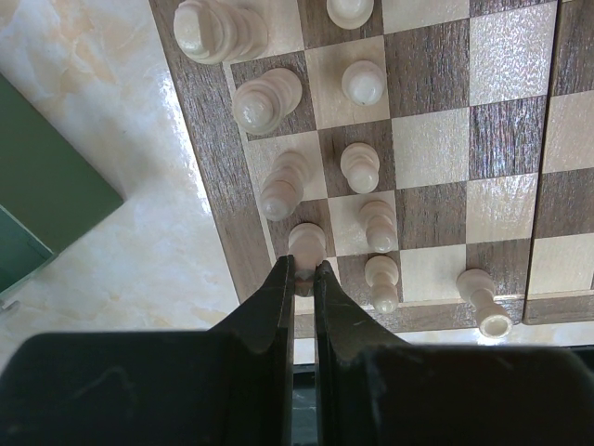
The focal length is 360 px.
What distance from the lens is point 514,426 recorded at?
29 mm

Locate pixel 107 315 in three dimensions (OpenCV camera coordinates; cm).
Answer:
(-13.2, 6.2, 24.3)

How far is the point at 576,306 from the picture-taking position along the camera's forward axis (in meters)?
0.174

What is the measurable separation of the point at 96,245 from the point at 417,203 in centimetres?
18.6

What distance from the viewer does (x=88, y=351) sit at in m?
0.033

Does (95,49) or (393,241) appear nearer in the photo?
(393,241)

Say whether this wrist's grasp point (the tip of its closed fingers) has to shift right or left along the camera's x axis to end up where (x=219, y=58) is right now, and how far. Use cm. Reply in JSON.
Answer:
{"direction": "left", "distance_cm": 2.4}

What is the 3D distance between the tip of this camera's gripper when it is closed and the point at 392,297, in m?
0.039

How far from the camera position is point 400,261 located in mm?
173

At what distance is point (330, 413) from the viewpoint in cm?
6.3

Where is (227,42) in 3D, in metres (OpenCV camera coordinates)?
(-0.020, -0.049, 0.097)

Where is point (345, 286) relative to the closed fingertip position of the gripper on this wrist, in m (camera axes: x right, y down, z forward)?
(0.021, 0.013, 0.034)

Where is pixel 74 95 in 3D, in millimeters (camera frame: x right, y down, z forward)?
(-113, -64, 178)

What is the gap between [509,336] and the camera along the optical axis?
21.8 cm

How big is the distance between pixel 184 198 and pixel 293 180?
8.9 centimetres

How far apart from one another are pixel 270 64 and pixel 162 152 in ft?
0.263

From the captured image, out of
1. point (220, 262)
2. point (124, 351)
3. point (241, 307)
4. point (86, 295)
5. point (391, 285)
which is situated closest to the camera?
point (124, 351)

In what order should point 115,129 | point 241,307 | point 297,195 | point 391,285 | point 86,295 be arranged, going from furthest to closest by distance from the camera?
point 86,295, point 115,129, point 391,285, point 297,195, point 241,307

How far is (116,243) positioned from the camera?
8.50 inches

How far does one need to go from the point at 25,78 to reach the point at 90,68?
0.036 metres

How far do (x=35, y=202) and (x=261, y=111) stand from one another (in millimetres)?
116

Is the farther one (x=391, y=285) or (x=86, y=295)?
(x=86, y=295)

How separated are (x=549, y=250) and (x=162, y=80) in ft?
0.642

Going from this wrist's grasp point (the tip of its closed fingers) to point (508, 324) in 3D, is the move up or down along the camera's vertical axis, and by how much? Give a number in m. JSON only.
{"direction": "down", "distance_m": 0.022}

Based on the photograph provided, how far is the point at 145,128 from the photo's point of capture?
0.599 ft

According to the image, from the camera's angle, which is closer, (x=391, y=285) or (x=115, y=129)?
(x=391, y=285)

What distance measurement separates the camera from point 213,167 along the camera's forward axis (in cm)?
16.2
